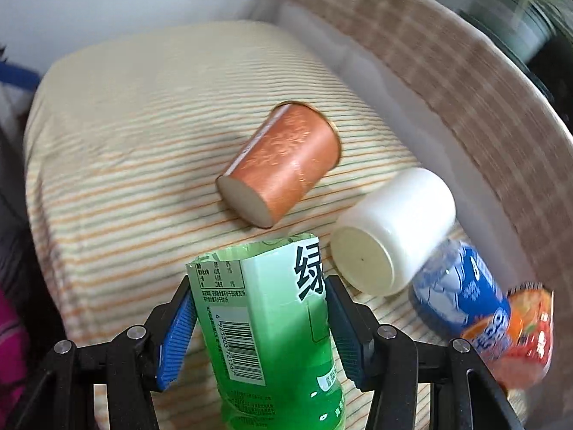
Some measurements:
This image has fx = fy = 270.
distance camera the blue cup at (460, 296)
Answer in mm. -> 153 mm
What's the range from the camera to the white cup at (391, 231) in mm? -> 148 mm
open gripper how much for the orange paper cup at (282, 166) in mm? -> 54 mm
Which is closer to where the photo was taken from, the orange paper cup at (282, 166) or the green cut-bottle cup at (271, 352)? -> the green cut-bottle cup
